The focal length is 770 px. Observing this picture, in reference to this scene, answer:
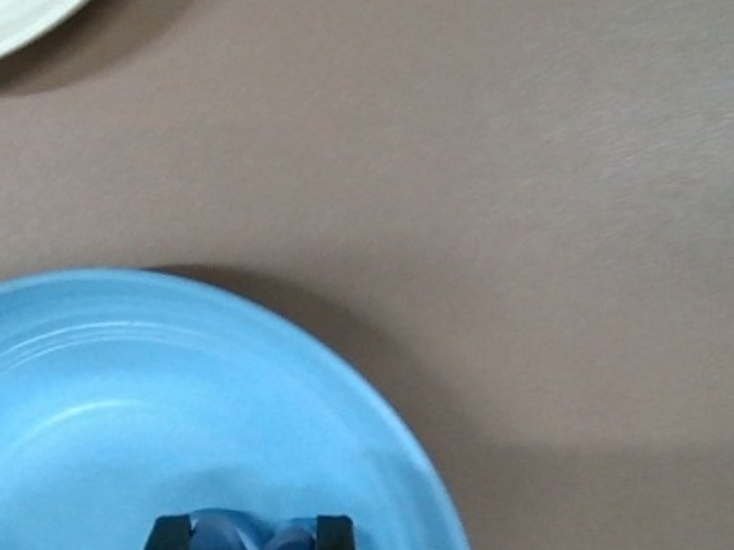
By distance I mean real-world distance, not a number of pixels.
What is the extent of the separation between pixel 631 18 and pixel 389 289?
0.311 ft

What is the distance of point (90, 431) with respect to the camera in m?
0.22

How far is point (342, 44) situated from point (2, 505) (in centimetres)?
16.8

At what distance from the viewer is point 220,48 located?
0.21m

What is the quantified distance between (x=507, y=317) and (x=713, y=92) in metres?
0.08

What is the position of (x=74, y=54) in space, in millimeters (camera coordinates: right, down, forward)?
(-84, -64, 216)

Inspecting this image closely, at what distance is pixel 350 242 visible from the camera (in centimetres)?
21.4

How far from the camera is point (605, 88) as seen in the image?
0.681 ft

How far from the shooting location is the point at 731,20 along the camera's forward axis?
0.671 ft

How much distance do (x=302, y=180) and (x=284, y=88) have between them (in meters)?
0.03

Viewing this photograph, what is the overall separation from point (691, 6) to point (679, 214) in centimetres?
5.3

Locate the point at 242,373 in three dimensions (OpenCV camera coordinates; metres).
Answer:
(-0.035, 0.027, 0.211)

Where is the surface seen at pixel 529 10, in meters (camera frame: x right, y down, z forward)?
(0.042, -0.070, 0.207)

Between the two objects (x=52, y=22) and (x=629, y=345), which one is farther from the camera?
(x=629, y=345)

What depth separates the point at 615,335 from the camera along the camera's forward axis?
0.695 ft

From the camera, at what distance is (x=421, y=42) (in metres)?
0.21

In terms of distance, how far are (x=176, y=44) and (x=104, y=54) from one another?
2.1 centimetres

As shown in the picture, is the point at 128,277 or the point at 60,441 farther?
the point at 60,441

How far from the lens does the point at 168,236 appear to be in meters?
0.22

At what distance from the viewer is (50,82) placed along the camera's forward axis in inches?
8.53
